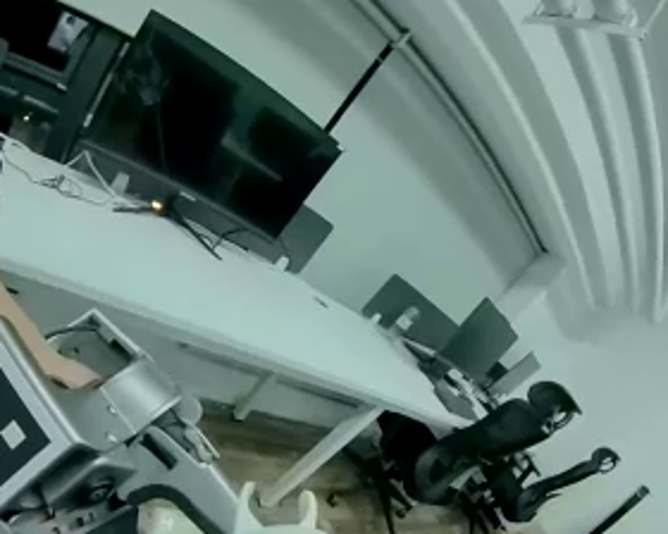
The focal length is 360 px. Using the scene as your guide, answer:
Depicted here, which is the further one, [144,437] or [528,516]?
[528,516]

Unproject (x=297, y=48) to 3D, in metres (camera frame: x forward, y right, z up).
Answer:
(1.306, -0.108, 0.806)

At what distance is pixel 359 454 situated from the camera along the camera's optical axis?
204.6 centimetres

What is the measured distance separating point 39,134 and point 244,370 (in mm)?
1483

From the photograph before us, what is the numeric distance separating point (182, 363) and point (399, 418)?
110.6cm

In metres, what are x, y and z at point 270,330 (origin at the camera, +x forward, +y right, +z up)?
(0.864, -0.153, -0.151)

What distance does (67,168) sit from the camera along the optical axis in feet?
2.850

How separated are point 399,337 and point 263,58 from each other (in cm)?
129.1

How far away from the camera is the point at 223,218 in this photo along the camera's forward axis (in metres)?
1.164

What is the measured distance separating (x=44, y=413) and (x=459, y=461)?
178.9 centimetres

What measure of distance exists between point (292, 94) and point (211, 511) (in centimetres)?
145.7

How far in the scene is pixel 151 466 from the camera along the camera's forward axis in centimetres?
14.3

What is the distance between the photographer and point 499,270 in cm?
242.4

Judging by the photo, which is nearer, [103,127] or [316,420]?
[103,127]

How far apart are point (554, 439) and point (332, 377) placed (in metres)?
2.757

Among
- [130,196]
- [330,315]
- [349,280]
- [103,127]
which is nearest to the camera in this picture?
[103,127]

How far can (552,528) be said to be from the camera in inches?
88.76

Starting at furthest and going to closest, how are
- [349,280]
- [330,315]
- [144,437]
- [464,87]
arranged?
1. [349,280]
2. [464,87]
3. [330,315]
4. [144,437]

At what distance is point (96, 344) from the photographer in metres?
0.186

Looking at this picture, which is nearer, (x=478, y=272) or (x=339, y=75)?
(x=339, y=75)

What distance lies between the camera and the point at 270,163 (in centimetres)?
102.7

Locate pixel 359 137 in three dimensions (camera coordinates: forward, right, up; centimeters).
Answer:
(156.7, 11.1, 54.6)

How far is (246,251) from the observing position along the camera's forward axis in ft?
4.195
